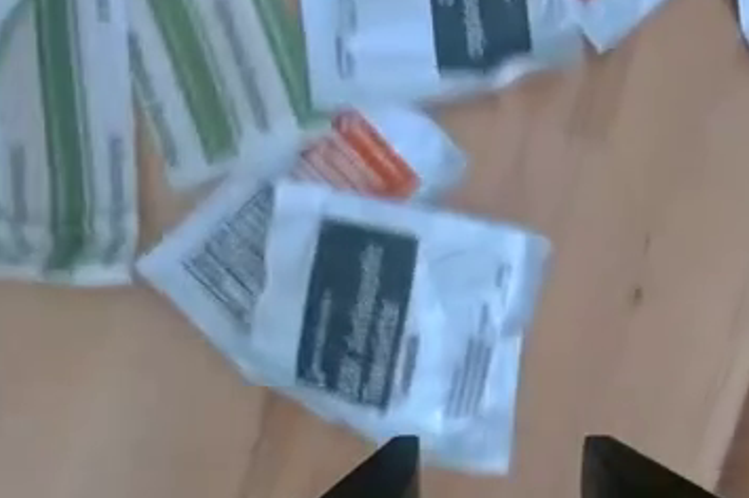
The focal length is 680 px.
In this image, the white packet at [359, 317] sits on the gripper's left.
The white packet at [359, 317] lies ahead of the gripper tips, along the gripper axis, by 4 cm.
